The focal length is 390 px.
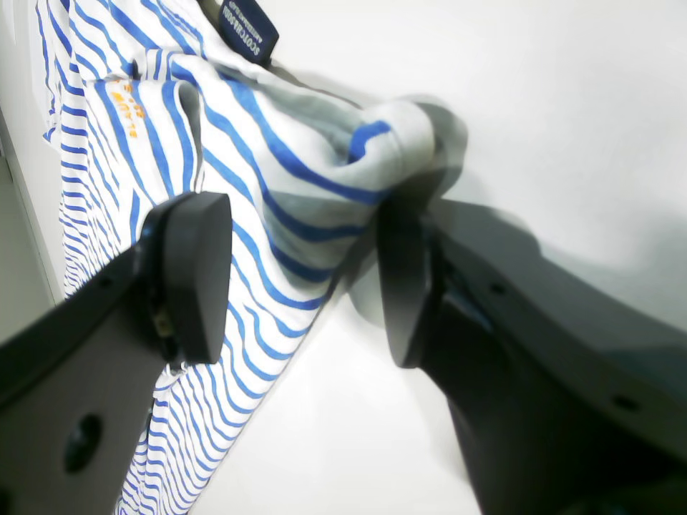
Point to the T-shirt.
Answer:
[270,129]

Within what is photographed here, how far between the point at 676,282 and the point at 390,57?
0.248ft

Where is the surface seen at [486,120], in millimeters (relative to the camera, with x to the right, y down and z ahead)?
(30, -29, 88)

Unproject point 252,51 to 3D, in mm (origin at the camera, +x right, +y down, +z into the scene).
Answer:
(-31, -70, 130)

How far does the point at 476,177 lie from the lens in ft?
0.303

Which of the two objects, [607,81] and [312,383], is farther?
[312,383]

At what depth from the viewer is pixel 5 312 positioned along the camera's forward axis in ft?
2.188

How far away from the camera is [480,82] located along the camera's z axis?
0.087 meters

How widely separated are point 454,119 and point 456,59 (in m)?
0.013

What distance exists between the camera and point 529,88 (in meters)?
0.081

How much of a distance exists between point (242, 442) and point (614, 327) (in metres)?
0.190

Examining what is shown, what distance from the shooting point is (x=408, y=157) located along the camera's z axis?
0.305 ft

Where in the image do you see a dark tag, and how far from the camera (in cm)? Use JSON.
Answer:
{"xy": [247, 28], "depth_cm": 13.3}

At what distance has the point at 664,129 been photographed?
0.070 m

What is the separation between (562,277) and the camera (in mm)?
86

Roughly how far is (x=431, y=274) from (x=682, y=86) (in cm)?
4.9

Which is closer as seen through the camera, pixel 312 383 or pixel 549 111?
pixel 549 111

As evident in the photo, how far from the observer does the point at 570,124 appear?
0.257 feet
